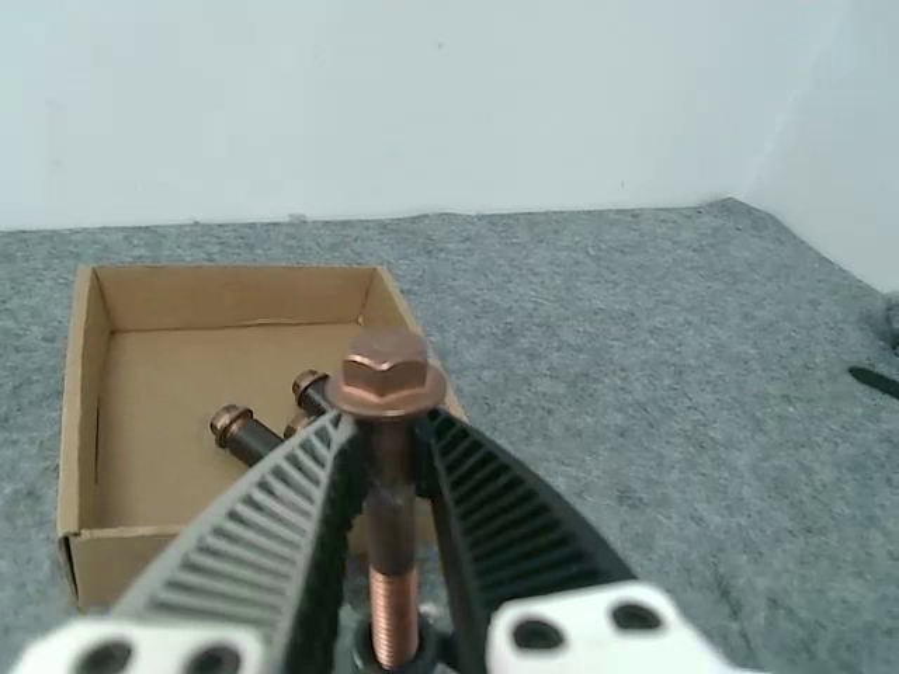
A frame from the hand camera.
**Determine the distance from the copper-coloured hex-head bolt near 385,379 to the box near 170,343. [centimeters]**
25.2

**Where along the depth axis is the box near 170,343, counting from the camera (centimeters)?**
31.9

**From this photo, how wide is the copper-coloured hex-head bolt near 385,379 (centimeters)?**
1.8

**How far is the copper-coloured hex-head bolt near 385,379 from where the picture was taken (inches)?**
4.1

